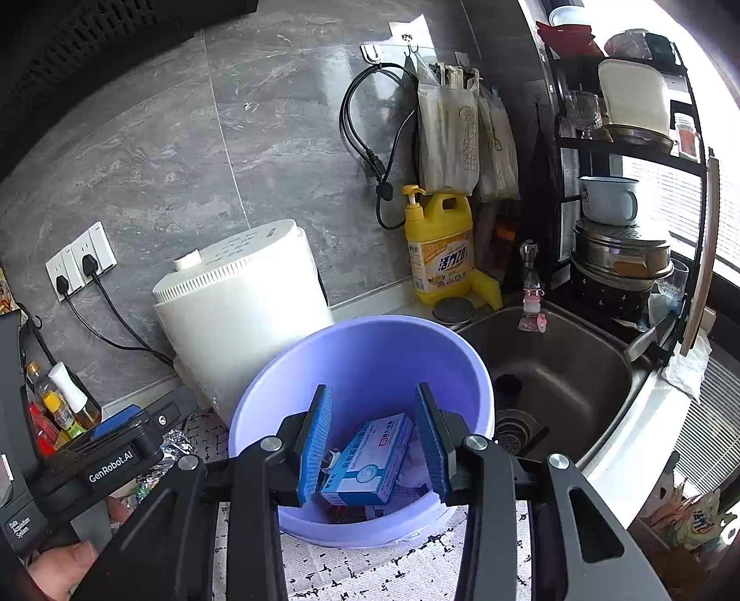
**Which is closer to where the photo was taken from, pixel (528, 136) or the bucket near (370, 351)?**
The bucket near (370, 351)

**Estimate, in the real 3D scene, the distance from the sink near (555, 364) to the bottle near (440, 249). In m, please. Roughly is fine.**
About 0.33 m

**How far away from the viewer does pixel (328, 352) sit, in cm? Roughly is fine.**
About 27 cm

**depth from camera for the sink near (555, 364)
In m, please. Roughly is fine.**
About 0.49 m

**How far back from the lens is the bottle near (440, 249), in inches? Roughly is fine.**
About 20 in

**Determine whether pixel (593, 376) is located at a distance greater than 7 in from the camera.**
Yes

